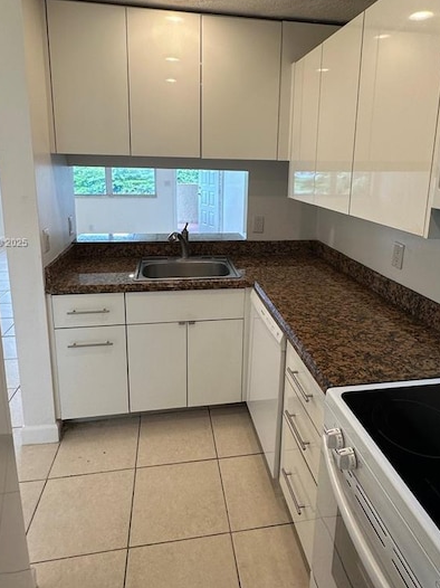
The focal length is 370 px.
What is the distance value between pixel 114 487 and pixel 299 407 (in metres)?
1.11

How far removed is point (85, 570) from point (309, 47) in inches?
111

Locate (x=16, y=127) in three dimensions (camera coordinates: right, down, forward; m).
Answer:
(-0.95, -0.79, 1.70)

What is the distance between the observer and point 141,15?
6.05 feet

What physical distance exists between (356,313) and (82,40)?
199 centimetres

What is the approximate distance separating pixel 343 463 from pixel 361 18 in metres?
1.58

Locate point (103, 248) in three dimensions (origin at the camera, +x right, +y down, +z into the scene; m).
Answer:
(-0.78, -0.33, 2.52)

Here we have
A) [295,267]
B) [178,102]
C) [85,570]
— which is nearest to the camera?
[85,570]

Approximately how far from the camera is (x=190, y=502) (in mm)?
1934

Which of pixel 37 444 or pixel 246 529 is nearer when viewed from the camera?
pixel 246 529

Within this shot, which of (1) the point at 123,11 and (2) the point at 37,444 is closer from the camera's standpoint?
(1) the point at 123,11

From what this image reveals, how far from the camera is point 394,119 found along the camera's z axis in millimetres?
1174

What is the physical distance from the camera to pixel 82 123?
1.98 m

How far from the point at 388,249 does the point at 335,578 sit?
4.43 ft

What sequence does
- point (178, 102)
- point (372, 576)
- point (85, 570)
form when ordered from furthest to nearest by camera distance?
1. point (178, 102)
2. point (85, 570)
3. point (372, 576)

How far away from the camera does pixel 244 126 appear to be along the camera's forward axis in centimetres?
212

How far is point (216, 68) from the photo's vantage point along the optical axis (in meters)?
1.99

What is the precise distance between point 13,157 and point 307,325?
1565 millimetres

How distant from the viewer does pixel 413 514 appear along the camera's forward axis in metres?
0.77

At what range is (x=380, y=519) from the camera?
0.87m

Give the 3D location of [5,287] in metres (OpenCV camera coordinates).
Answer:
(-2.58, -0.12, 4.65)

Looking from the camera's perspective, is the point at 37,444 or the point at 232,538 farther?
the point at 37,444

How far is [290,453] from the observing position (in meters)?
1.65
